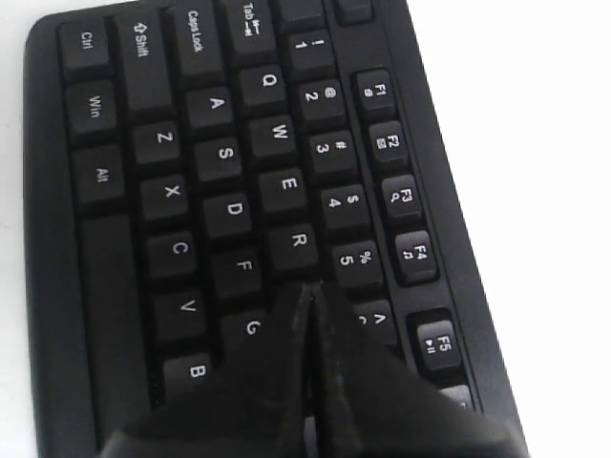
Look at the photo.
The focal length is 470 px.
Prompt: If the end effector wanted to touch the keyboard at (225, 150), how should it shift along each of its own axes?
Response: left: 2.7 cm, up: 3.8 cm and forward: 5.2 cm

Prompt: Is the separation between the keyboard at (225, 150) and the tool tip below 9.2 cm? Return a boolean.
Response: true

